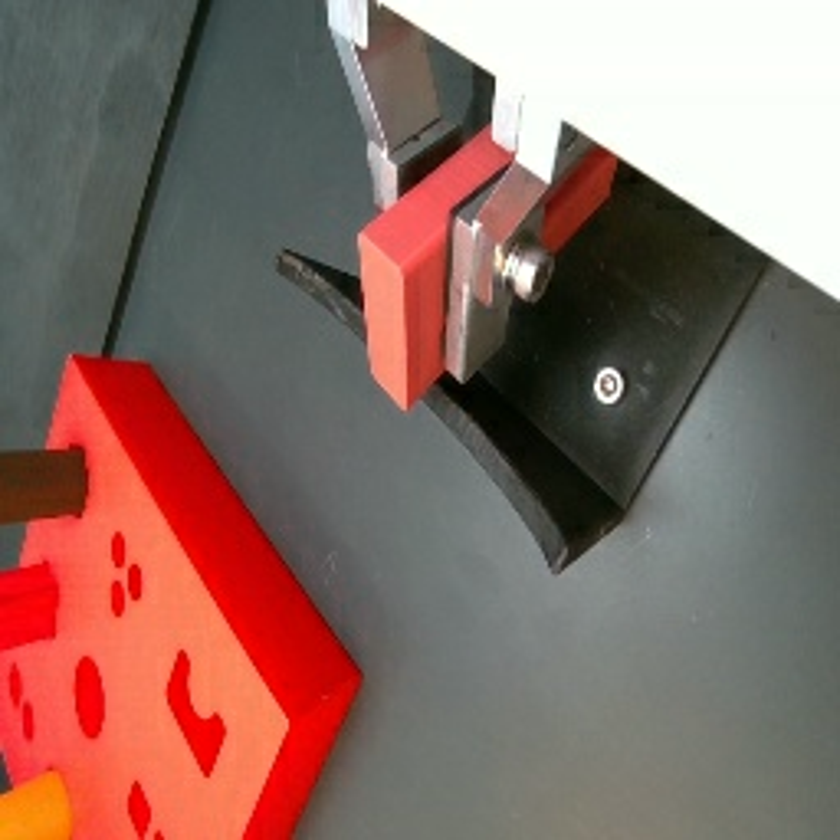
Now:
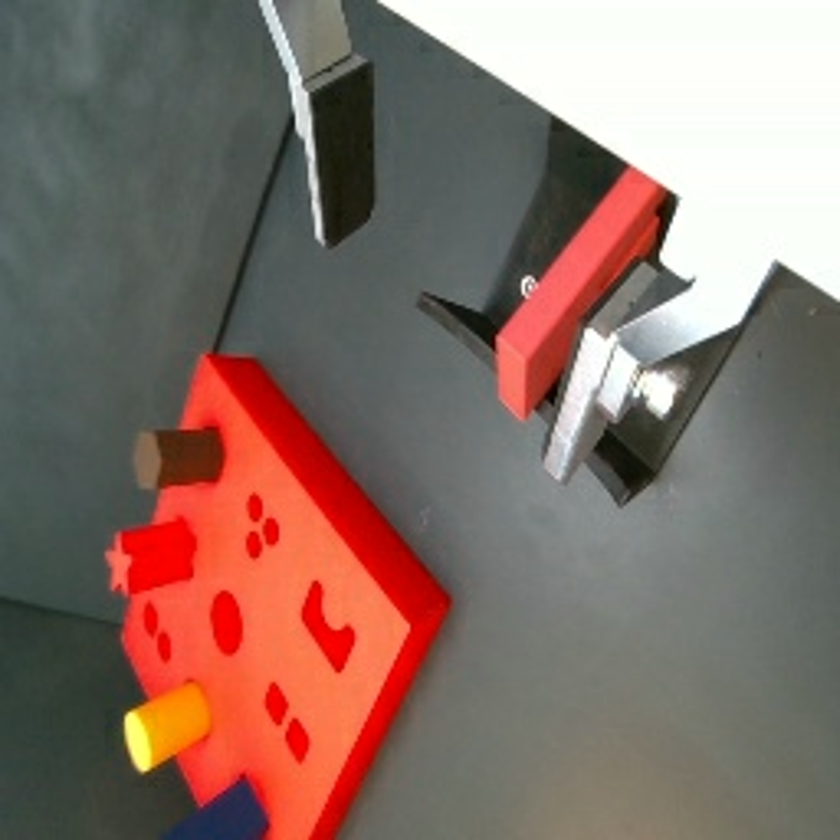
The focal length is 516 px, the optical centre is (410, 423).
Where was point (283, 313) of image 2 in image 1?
[177, 306]
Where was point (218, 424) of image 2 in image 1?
[84, 443]
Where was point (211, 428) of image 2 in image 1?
[77, 447]
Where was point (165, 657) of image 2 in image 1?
[29, 735]
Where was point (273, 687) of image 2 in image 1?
[136, 787]
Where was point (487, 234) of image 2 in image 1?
hidden
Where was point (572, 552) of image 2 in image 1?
[514, 619]
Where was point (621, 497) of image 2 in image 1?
[556, 557]
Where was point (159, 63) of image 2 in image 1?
out of view
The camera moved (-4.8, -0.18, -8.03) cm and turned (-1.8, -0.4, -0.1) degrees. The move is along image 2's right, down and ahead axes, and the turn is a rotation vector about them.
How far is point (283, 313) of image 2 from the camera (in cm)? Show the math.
In image 1: (177, 306)
Lens distortion: small, but non-square pixels can throw off triangulation
Estimated depth ≈ 41.4 cm
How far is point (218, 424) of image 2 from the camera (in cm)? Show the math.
In image 1: (84, 443)
Lens distortion: small
Without the rotation = (84, 443) rotated by (1.8, 0.4, 0.1) degrees = (89, 426)
Disparity in x = 89 − 218 = -129 px
Pixels from centre = 89 − 410 = -321 px
Depth = (focal length × move right − pixels from centre × move ahead) ÷ disparity = (516 × (-4.8) − (-321) × (-8.03)) ÷ (-129) = (-2476.8 − 2577.63) ÷ (-129) = -5054.43 ÷ (-129) = 39.2 cm
